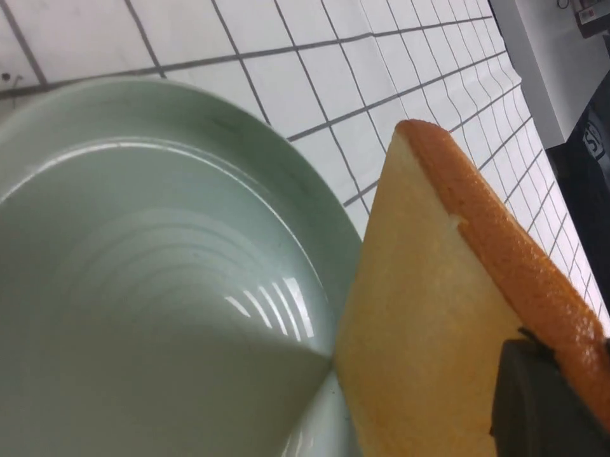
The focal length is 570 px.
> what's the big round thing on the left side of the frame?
It's a pale green, glossy plate or shallow dish.
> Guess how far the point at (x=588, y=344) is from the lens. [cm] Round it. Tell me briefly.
The depth is 10 centimetres.
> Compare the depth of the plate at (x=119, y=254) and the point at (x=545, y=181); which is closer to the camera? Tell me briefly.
The plate at (x=119, y=254) is in front.
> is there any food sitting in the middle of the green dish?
No, it looks empty.
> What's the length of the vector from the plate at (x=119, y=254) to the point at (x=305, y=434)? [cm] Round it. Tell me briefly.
Close to 11 centimetres.
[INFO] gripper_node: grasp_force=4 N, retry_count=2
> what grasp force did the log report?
The log reported a grasp force of 4 N.
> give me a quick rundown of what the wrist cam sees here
A pale green, glossy round dish sits on a white tiled surface with dark grout lines. A yellow-orange piece with a browner edge is close to the camera on the right, by the dish's rim, with dark gripper parts at the lower right. Another dark object is partly visible at the upper right.
